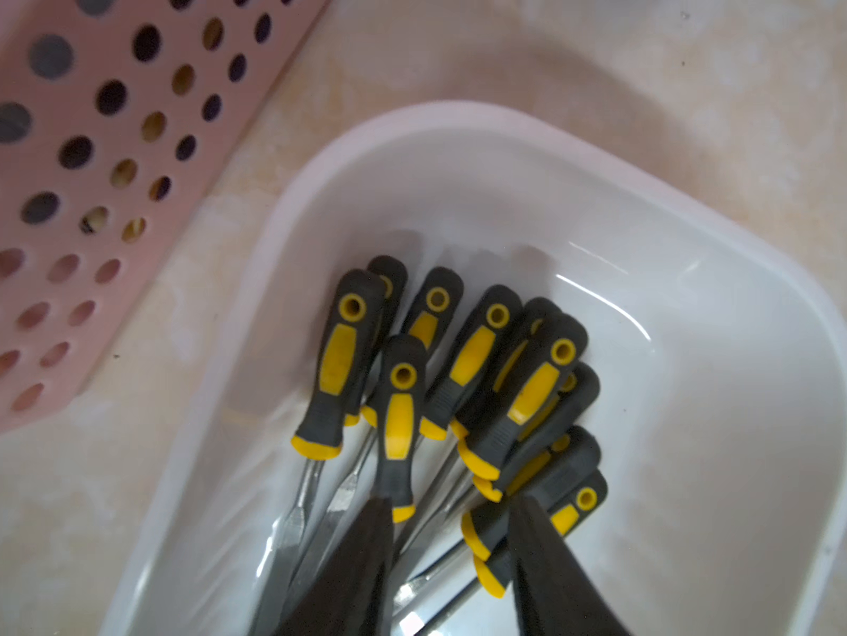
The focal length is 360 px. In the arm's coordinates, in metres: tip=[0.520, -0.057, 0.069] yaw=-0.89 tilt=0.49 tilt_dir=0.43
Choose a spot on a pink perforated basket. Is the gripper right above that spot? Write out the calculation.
Pink perforated basket: at (43, 193)
Going straight down, the gripper lands at: (432, 443)
Gap right in the image: about -0.093 m
Gap up in the image: about 0.077 m
Image right, in the arm's axes = (cos(yaw), sin(yaw)) = (cos(-0.89), sin(-0.89)) = (0.629, -0.777)
Image up, in the arm's axes = (-sin(yaw), cos(yaw)) = (0.777, 0.629)
Move = gap right * image right + gap up * image up = -0.093 * (0.629, -0.777) + 0.077 * (0.777, 0.629) = (0.001, 0.121) m
Target = tip + move = (0.520, -0.057) + (0.001, 0.121) = (0.521, 0.064) m
Distance to move = sqrt(0.001^2 + 0.121^2) = 0.121 m
Lined up (within 0.02 m)? 0.121 >= 0.02, so no
